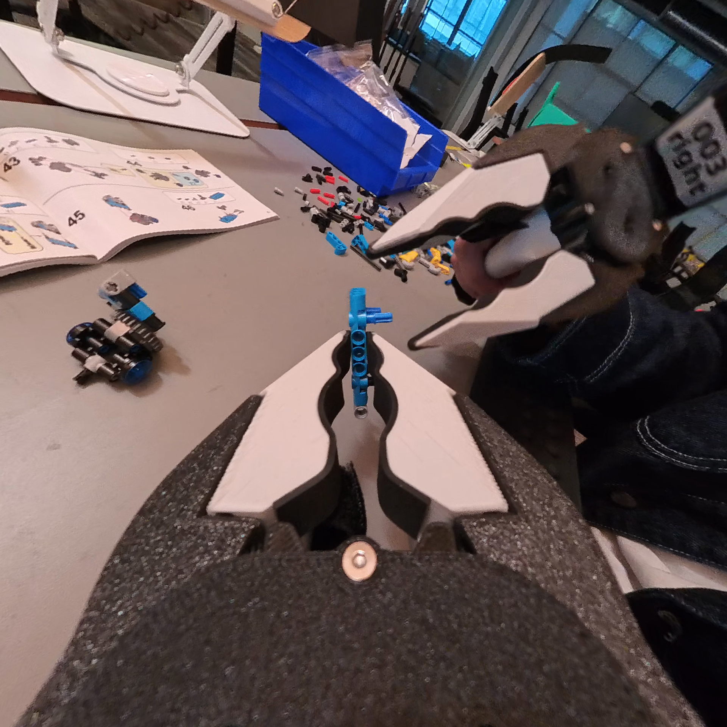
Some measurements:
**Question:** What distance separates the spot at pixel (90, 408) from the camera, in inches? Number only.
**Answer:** 6.1

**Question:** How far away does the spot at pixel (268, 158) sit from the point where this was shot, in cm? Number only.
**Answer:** 42.2

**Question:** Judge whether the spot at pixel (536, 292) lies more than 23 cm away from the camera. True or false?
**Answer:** false

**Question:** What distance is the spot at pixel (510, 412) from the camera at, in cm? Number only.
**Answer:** 26.8

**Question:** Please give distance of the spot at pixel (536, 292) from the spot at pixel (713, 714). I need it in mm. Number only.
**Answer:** 226

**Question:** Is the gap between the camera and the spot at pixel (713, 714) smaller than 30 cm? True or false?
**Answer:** true

